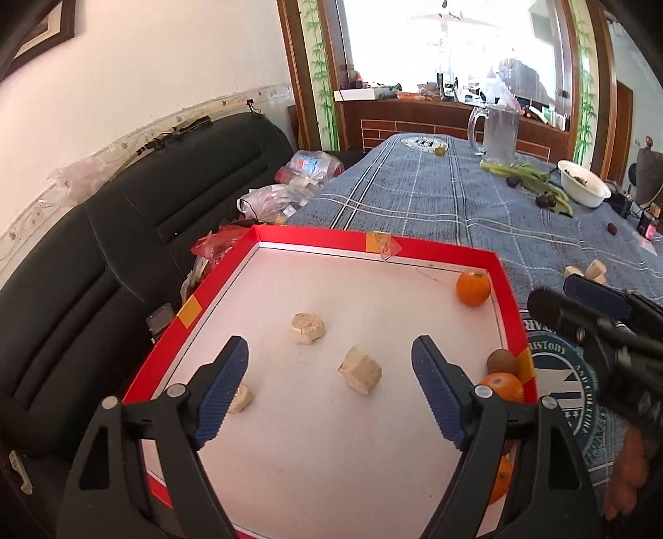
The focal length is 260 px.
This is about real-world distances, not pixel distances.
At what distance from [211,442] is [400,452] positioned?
0.390 feet

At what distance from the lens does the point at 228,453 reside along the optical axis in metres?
0.12

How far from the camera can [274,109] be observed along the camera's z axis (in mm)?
1349

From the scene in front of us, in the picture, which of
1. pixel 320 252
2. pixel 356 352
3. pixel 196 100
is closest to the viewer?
pixel 356 352

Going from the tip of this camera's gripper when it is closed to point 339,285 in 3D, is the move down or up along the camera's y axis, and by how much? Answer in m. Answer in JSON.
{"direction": "up", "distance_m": 0.024}

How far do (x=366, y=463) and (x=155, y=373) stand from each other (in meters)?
0.16

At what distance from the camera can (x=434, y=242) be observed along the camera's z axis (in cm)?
22.8

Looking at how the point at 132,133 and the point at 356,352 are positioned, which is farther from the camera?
the point at 132,133

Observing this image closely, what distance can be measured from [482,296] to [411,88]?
1355 millimetres

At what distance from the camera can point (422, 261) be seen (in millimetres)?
241

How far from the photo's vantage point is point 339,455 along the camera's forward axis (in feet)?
0.40

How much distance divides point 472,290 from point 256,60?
5.348ft

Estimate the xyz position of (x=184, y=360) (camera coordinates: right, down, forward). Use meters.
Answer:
(-0.117, 0.070, 0.174)

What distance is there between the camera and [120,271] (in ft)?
1.90

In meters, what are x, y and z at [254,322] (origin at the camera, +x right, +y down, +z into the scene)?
(-0.062, 0.040, 0.203)

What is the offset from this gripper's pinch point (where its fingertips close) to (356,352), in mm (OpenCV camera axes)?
(17, 13, 18)

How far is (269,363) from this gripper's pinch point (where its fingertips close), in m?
0.07

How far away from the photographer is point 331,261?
25.5cm

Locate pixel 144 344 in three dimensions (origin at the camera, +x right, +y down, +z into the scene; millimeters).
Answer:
(-560, 215, 605)

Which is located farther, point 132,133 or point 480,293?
point 132,133

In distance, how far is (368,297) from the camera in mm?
216

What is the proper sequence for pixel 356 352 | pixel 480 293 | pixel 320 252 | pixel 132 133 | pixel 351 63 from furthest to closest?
pixel 351 63 > pixel 132 133 > pixel 320 252 > pixel 480 293 > pixel 356 352

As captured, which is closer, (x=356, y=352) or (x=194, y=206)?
(x=356, y=352)

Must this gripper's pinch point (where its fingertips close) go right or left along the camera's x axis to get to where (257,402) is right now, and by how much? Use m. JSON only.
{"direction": "left", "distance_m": 0.047}

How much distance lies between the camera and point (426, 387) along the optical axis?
0.284ft

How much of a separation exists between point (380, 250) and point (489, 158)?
0.42 meters

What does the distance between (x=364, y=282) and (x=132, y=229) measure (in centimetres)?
76.9
